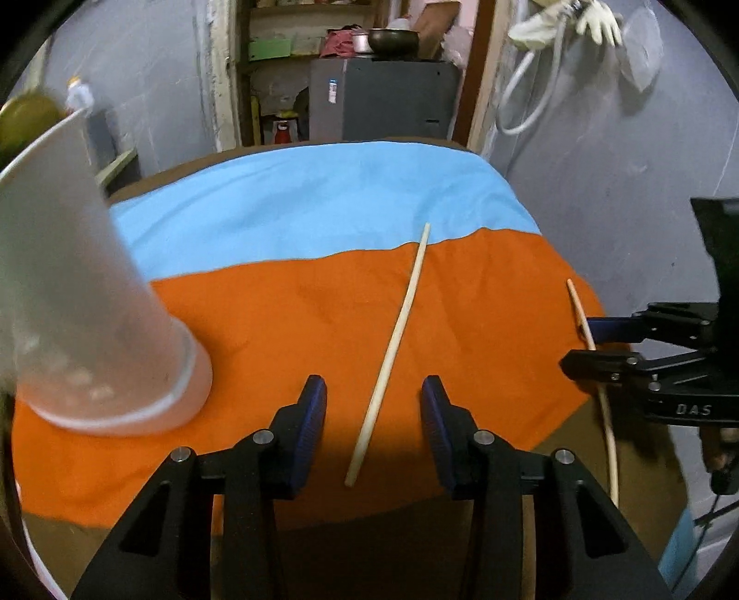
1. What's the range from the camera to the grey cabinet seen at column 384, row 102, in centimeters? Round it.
84
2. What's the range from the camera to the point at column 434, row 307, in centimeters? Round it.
17
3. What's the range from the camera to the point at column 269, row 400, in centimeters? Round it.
12
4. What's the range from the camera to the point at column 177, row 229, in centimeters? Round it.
17
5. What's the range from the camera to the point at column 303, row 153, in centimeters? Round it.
24
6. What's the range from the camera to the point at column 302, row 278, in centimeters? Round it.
17
